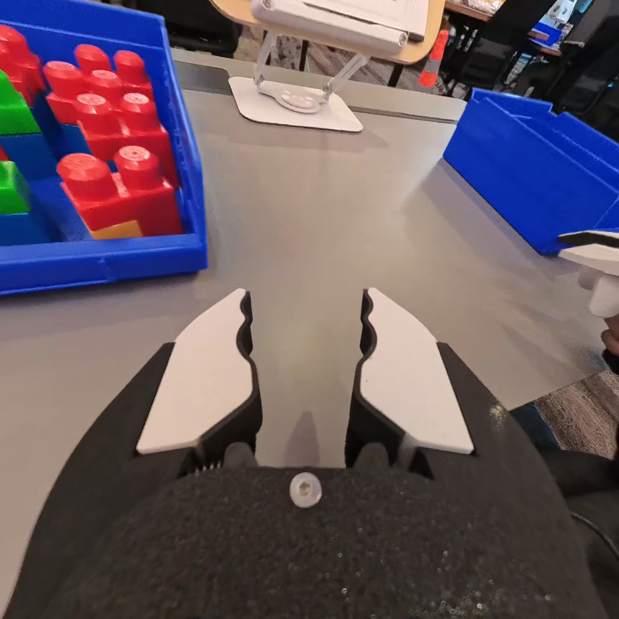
further back: the surface at 194,35 or the surface at 273,304: surface at 194,35
Euclidean distance the surface at 194,35 to the surface at 269,77 (inches): 54.6
farthest of the surface at 329,448 and the surface at 349,177: surface at 349,177
range to the surface at 342,62 (inches): 126.4
